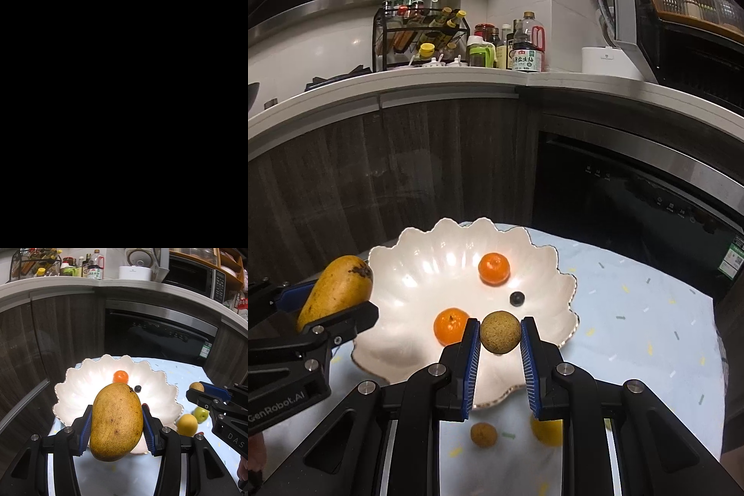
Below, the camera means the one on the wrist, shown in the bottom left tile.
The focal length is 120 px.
Give me the range from the camera to the oven @ (x=156, y=338). Use centimetres. Answer: 56.0 centimetres
Guess how far the counter @ (x=61, y=284) is from the lens. Use centimetres. Answer: 28.0 centimetres
Which one is closer up, the yellow fruit @ (x=186, y=424) or the white scalloped bowl @ (x=72, y=393)? Answer: The yellow fruit
Guess how far the large yellow mango @ (x=116, y=421) is from the lens. Use centimetres. Answer: 8.6 centimetres
Tell me the distance between the camera and the spot at (x=59, y=313). Use centimetres. Answer: 35.6 centimetres
Tell me: the green apple @ (x=201, y=413) or the spot at (x=202, y=407), which is nearer the camera? Answer: The spot at (x=202, y=407)
Would the spot at (x=155, y=426) be farther from the viewpoint than the spot at (x=105, y=374)? Write 1 for yes and 0 for no. Answer: 0
camera to the spot at (x=35, y=337) distance pls
Use centimetres. Answer: 29.9 centimetres
